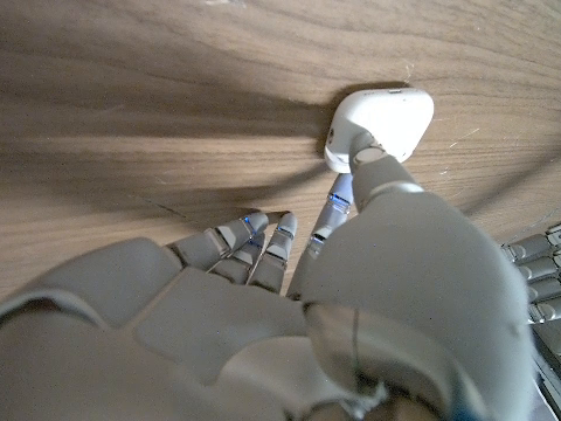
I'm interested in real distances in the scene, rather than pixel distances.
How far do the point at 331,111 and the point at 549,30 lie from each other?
10.5 centimetres

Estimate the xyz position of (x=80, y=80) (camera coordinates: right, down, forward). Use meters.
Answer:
(-0.058, -0.035, 0.076)

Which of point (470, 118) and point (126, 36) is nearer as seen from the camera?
point (126, 36)

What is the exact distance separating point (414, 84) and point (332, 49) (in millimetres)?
45

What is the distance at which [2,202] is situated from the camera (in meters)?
0.092

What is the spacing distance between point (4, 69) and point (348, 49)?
0.336 ft

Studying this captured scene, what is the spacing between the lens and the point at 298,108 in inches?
4.09

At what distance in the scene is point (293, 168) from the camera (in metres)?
0.123

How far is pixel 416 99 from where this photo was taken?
4.39 inches

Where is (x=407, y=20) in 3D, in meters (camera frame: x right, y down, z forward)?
(0.045, -0.062, 0.095)

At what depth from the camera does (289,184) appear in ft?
0.423

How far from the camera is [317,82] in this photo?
0.327 ft

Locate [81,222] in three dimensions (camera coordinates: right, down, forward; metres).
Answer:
(-0.082, 0.005, 0.107)

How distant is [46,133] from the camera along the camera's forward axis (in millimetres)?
83

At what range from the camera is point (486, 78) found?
125 mm

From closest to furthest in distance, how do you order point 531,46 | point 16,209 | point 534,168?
point 16,209 < point 531,46 < point 534,168

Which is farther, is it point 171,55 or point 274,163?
point 274,163

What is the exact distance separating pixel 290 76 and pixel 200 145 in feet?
0.135

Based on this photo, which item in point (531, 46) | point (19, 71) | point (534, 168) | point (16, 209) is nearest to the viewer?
point (19, 71)

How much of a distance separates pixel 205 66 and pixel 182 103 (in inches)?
0.54

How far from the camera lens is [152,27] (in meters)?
0.074

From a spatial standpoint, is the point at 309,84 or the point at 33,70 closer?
the point at 33,70

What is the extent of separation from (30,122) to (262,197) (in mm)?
85
